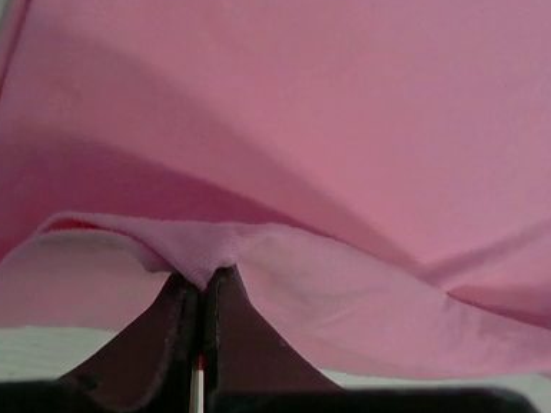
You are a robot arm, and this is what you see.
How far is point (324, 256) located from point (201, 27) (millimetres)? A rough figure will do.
134 millimeters
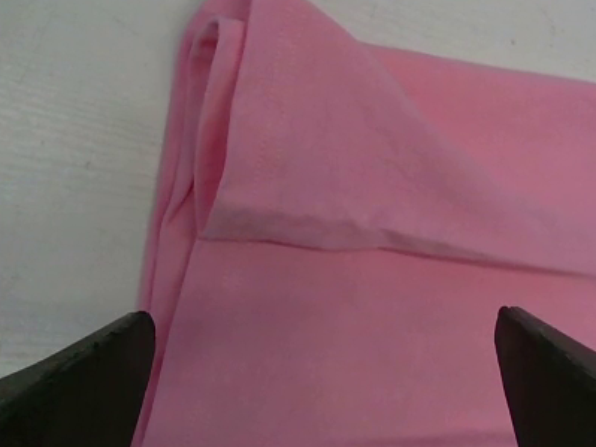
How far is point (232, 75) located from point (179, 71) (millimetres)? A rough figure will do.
34 millimeters
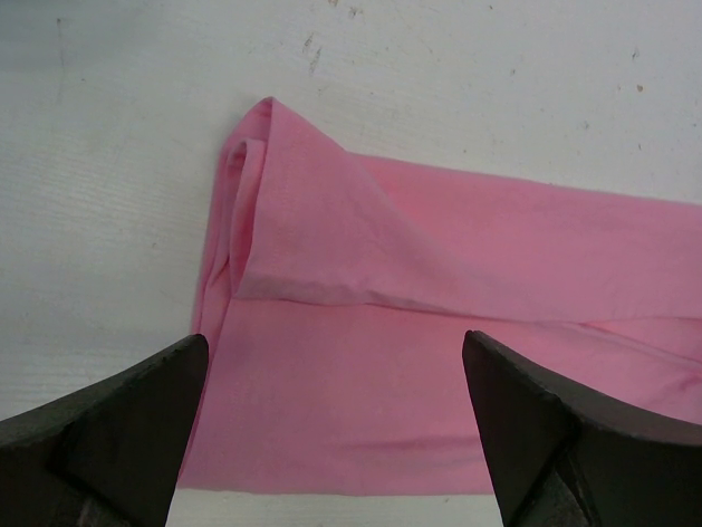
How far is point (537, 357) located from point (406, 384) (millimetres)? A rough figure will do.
104 millimeters
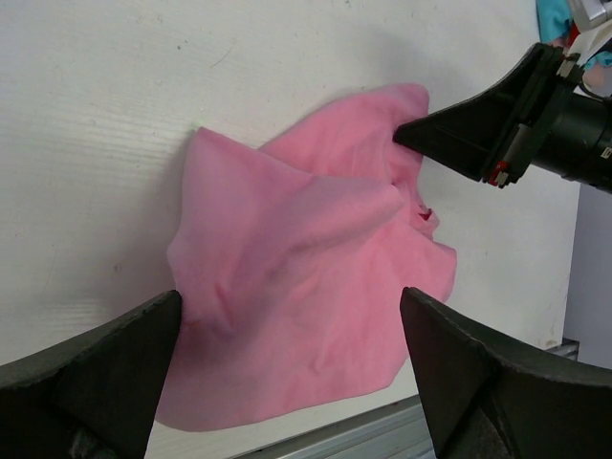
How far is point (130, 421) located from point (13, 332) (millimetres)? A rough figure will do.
144 millimeters
